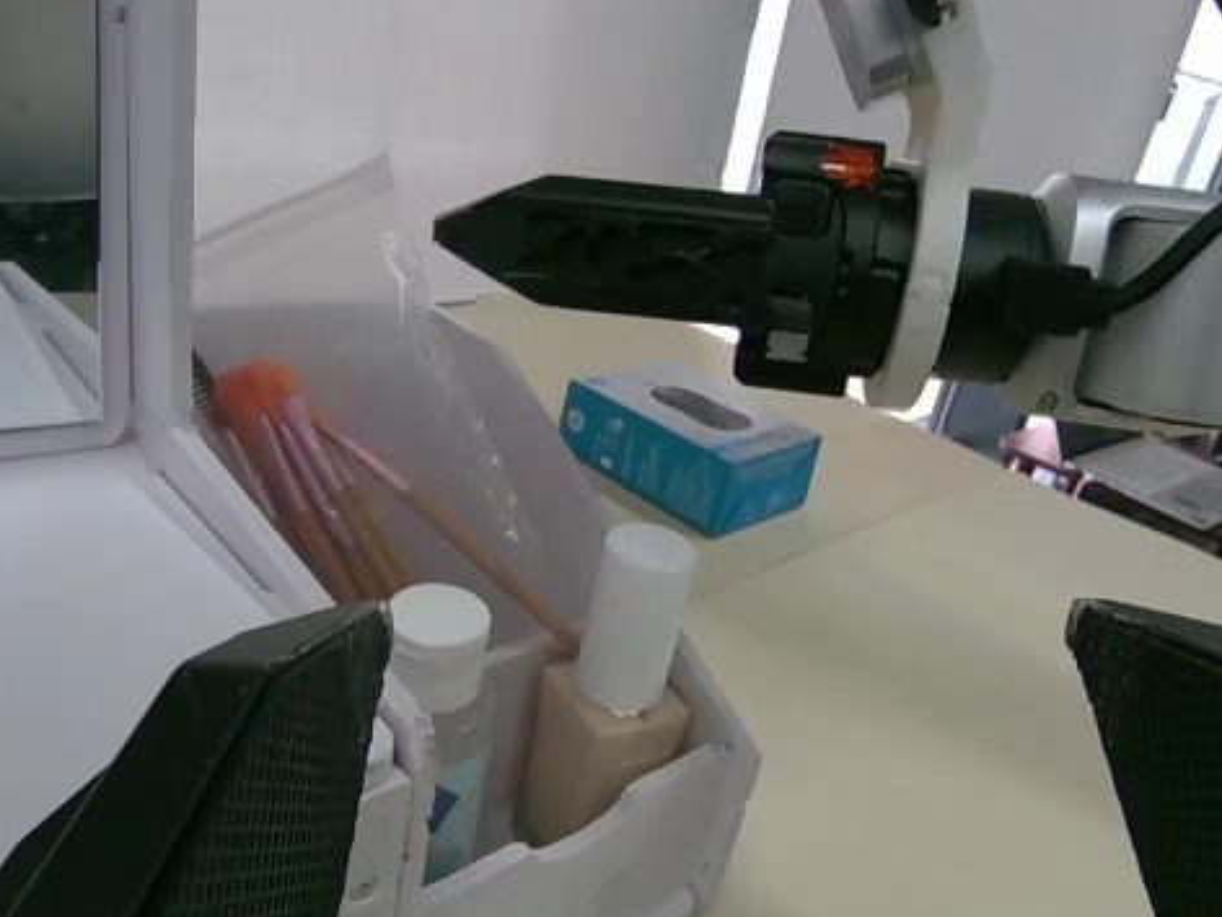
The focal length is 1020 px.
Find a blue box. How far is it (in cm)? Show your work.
Location: (679, 439)
Endpoints: (578, 379), (798, 505)
Apparent size = √((798 - 578)² + (505 - 379)²) = 254 px
True size ≈ 14.1 cm
Depth = focal length × true size / apparent size = 1020 × 14.1 / 254 = 56.6 cm
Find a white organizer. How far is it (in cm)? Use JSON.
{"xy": [16, 581], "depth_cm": 20.2}
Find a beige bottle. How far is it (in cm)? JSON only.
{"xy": [609, 726], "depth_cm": 26.8}
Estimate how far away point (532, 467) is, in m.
0.315
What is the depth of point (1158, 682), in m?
0.086
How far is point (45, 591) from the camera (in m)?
0.200
